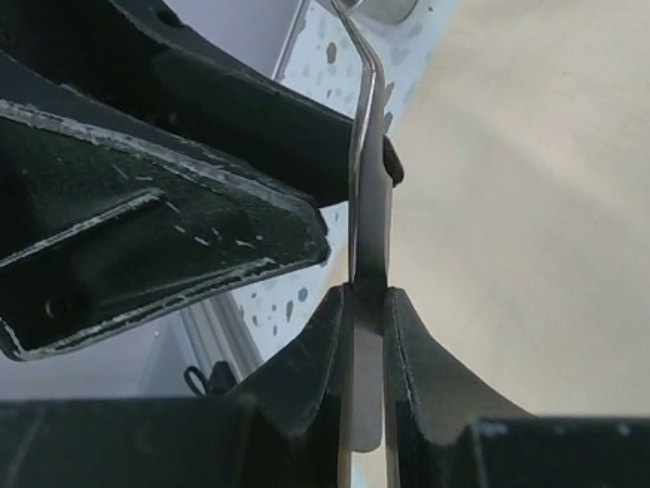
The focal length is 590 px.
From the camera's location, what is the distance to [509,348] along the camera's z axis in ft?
1.011

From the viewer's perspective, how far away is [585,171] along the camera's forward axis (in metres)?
0.278

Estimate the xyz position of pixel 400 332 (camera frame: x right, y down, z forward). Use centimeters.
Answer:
(1.4, 1.6, 10.8)

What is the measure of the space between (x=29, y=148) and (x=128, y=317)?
0.043 meters

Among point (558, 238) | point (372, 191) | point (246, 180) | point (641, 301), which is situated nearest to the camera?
point (246, 180)

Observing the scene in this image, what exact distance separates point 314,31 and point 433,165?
0.226 metres

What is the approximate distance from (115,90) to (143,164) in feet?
0.201

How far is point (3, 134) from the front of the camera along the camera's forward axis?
0.441 ft

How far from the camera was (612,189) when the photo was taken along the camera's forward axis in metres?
0.265

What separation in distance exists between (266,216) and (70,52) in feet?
0.309

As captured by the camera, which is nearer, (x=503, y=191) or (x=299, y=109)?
(x=299, y=109)

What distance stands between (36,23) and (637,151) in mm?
241

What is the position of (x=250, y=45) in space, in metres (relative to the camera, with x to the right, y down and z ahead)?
(-0.079, -0.213, 0.631)

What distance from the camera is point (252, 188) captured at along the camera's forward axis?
115 millimetres

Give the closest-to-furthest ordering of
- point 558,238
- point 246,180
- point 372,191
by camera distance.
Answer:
point 246,180, point 372,191, point 558,238

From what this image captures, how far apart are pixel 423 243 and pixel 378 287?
24.2cm

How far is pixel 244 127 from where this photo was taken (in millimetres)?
154

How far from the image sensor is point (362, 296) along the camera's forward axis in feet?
0.444

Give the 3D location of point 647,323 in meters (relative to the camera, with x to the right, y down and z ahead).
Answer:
(0.141, 0.035, 0.245)

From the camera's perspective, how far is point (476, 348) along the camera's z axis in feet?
1.077

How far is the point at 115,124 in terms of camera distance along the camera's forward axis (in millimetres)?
122

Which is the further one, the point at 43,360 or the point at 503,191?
the point at 43,360

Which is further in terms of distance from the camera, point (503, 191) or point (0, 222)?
point (503, 191)
